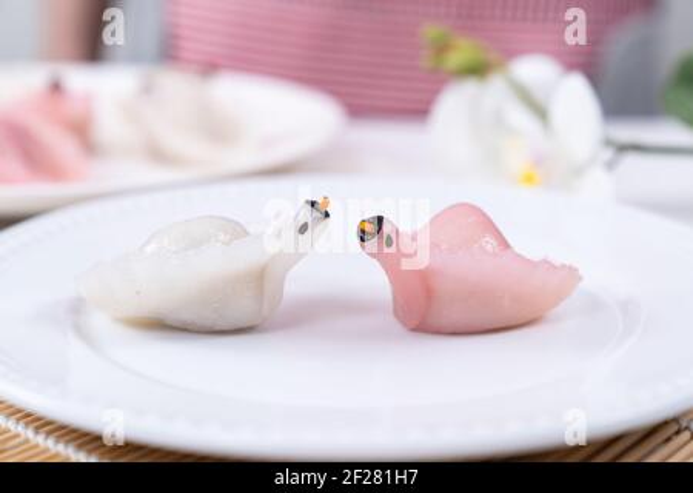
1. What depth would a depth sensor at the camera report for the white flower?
691 mm
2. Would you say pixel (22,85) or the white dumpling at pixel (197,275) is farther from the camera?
pixel (22,85)
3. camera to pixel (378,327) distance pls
493 mm
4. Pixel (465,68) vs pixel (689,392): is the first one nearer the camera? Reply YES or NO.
NO
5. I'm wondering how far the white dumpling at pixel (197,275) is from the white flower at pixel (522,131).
241 mm
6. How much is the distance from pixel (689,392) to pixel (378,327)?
101 mm
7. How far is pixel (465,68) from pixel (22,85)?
269 mm
